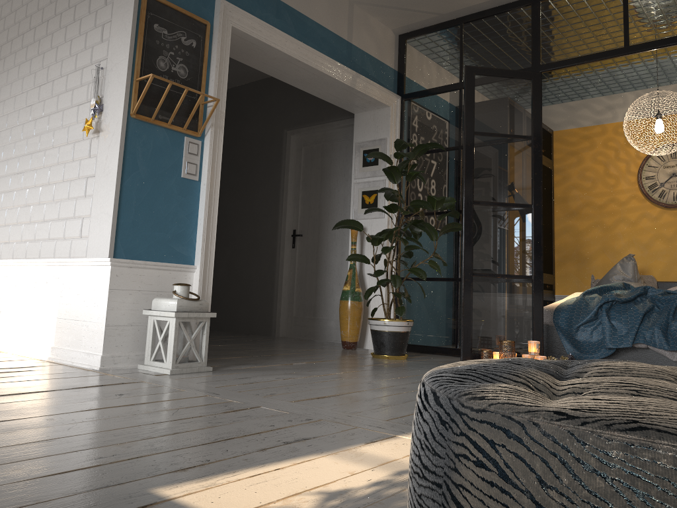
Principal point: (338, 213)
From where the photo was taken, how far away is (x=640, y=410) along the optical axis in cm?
51

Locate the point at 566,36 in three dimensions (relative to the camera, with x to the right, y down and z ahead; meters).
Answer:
(1.81, -1.42, 4.66)

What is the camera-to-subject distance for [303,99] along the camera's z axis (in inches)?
257

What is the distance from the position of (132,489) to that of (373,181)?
4.33 metres

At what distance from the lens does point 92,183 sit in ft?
11.2

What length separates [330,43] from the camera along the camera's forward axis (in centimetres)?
484

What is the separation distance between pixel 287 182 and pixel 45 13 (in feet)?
10.00

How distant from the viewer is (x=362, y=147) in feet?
18.3

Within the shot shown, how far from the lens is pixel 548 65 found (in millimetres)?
4707

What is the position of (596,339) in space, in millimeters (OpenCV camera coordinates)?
(2012, 979, 4559)

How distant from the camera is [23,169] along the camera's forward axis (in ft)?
13.1

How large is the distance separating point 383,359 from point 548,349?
152cm

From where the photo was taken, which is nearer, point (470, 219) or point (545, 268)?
point (470, 219)

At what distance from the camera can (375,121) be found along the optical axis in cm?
554

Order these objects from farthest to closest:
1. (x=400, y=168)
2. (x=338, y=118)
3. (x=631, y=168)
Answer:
1. (x=631, y=168)
2. (x=338, y=118)
3. (x=400, y=168)

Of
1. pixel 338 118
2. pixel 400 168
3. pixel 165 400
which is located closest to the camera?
pixel 165 400

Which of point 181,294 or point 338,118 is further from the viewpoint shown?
point 338,118

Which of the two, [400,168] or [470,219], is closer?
[470,219]

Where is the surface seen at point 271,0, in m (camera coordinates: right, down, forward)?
(-0.49, -1.57, 4.31)

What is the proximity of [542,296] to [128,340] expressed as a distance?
299 centimetres

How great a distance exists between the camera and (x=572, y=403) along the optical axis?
0.56m

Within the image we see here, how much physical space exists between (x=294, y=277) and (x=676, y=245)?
414 centimetres

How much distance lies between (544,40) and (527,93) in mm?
482
